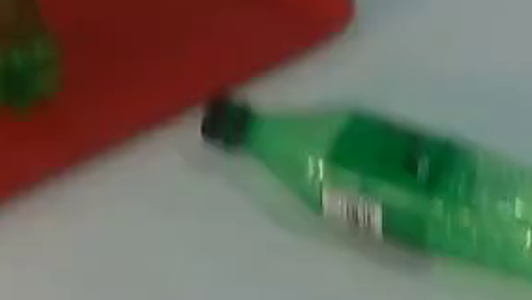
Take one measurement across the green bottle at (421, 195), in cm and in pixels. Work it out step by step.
True span ~ 5.8 cm
Opposite edges: (404, 247), (442, 137)
Span in the image = sqrt((442 - 404)**2 + (247 - 137)**2) = 116 px
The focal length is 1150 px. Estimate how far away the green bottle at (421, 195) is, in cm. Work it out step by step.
Depth = focal length * true span / span in the image = 1150 * 5.8 / 116 = 57.5 cm
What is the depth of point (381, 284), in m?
0.575
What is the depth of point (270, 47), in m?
0.715
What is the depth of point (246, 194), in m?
0.627
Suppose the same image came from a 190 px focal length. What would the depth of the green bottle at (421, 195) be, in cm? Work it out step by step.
Depth = focal length * true span / span in the image = 190 * 5.8 / 116 = 9.5 cm
